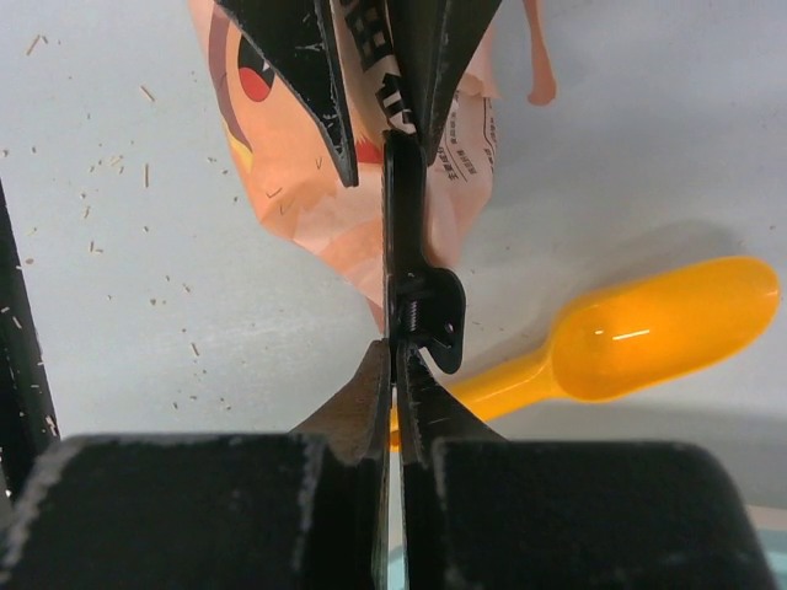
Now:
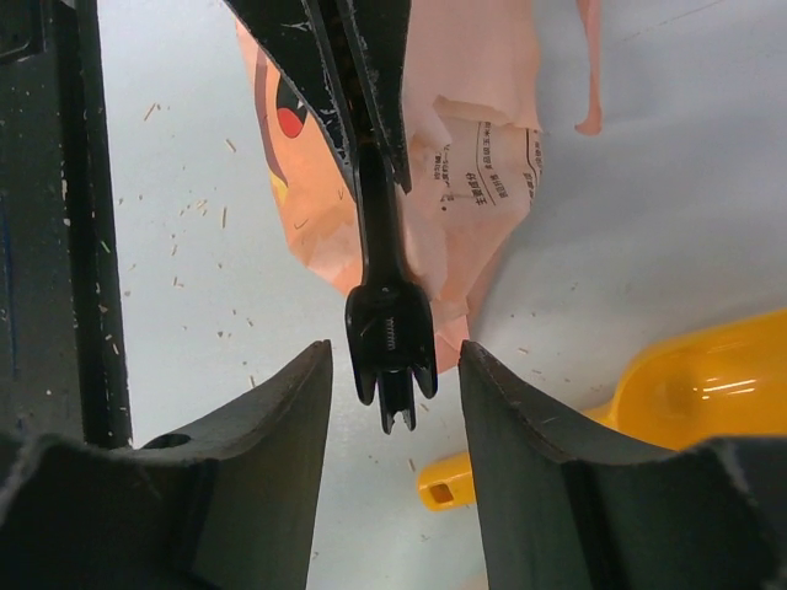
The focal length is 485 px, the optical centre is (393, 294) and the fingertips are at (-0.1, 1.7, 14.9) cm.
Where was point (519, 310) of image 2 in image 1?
[462, 267]
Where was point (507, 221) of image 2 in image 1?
[478, 198]
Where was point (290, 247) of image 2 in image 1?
[263, 217]
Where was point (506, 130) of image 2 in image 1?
[470, 101]
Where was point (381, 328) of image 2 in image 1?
[408, 311]
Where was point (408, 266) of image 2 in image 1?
[434, 252]
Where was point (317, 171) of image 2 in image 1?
[289, 139]
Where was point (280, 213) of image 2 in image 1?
[244, 180]
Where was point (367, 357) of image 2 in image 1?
[398, 336]
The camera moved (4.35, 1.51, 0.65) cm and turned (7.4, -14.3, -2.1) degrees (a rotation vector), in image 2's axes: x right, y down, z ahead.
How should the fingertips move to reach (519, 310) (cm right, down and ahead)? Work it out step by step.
In image 1: (462, 267)
Lens distortion: small
With the camera's turn undone = (462, 267) rotated by (-7.4, 14.3, 2.1) degrees = (593, 335)
Disparity in x = 593 - 519 = 74 px
Pixels from centre = 593 - 393 = 200 px
Depth = (focal length * move right - pixels from centre * move ahead) / disparity = (485 * 4.35 - 200 * 0.65) / 74 = (2109.75 - 130) / 74 = 1979.75 / 74 = 26.8 cm
Right of the camera = (x - centre x) * depth / focal length = (519 - 393) * 26.8 / 485 = 7.0 cm
Down from the camera = (y - centre y) * depth / focal length = (310 - 294) * 26.8 / 485 = 0.9 cm
From the fingertips = (right, down, depth) - fingertips = (7.0, 0.9, 26.8) - (-0.1, 1.7, 14.9) = (7.1, -0.8, 11.9) cm
Is that point where the fingertips would close? no
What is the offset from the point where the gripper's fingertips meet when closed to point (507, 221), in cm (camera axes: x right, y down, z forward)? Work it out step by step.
In image 1: (478, 198)
Lens distortion: small
With the camera's turn undone = (478, 198) rotated by (-7.4, 14.3, 2.1) degrees = (611, 263)
Disparity in x = 611 - 507 = 104 px
Pixels from centre = 611 - 393 = 218 px
Depth = (focal length * move right - pixels from centre * move ahead) / disparity = (485 * 4.35 - 218 * 0.65) / 104 = (2109.75 - 141.7) / 104 = 1968.05 / 104 = 18.9 cm
Right of the camera = (x - centre x) * depth / focal length = (507 - 393) * 18.9 / 485 = 4.4 cm
Down from the camera = (y - centre y) * depth / focal length = (221 - 294) * 18.9 / 485 = -2.8 cm
From the fingertips = (right, down, depth) - fingertips = (4.4, -2.8, 18.9) - (-0.1, 1.7, 14.9) = (4.5, -4.5, 4.0) cm
Is that point where the fingertips would close? no
